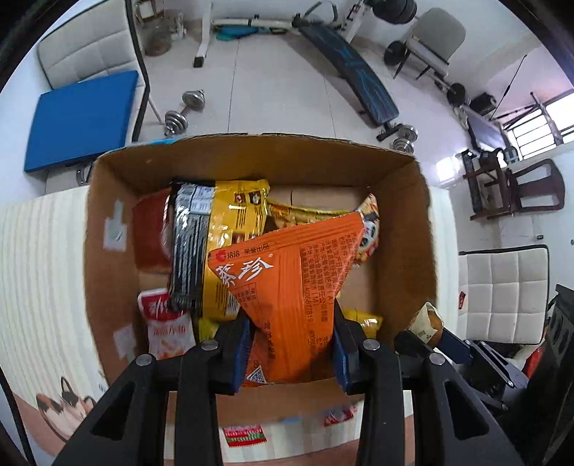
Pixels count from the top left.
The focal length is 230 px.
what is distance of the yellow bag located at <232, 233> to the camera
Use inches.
8.8 inches from the camera.
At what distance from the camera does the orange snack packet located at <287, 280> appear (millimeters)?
It's roughly 91 millimeters from the lens.
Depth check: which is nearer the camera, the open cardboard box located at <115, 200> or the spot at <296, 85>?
That's the open cardboard box located at <115, 200>.
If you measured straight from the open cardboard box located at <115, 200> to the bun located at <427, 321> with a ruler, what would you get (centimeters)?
About 29.3 centimeters apart.
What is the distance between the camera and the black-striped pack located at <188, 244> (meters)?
That's 0.211 meters.
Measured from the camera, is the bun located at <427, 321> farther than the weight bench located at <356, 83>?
no
